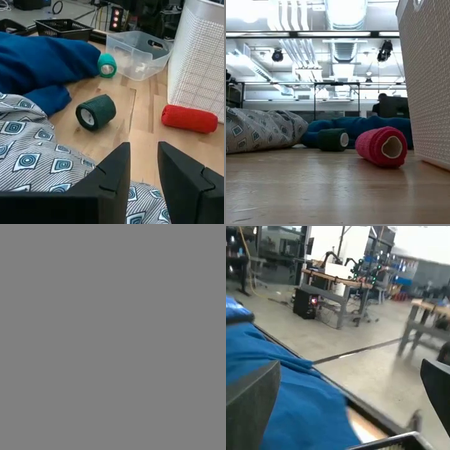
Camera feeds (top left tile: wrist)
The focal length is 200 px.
the pink-red cylinder at x=188, y=118 length estimate:
108 millimeters
the pink-red cylinder at x=188, y=118 real width:
42 millimeters
the pink-red cylinder at x=188, y=118 distance from lens:
377 millimeters
